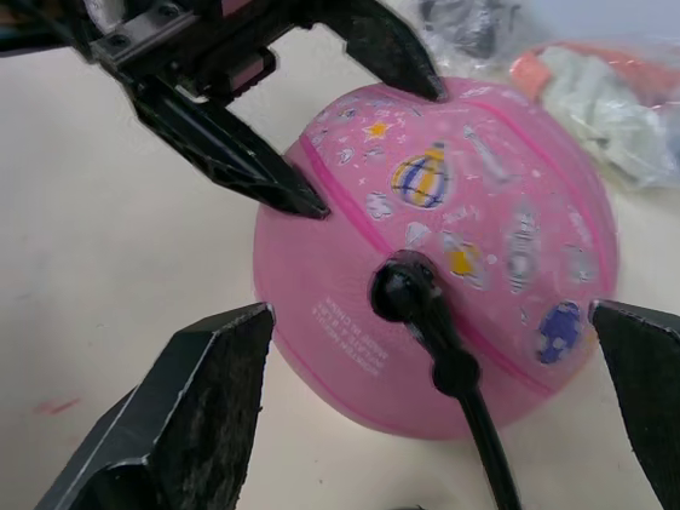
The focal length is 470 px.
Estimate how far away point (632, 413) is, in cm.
8.7
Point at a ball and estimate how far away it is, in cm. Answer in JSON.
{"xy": [471, 181], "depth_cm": 17.8}
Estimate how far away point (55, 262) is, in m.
0.34
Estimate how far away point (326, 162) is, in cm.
18.7
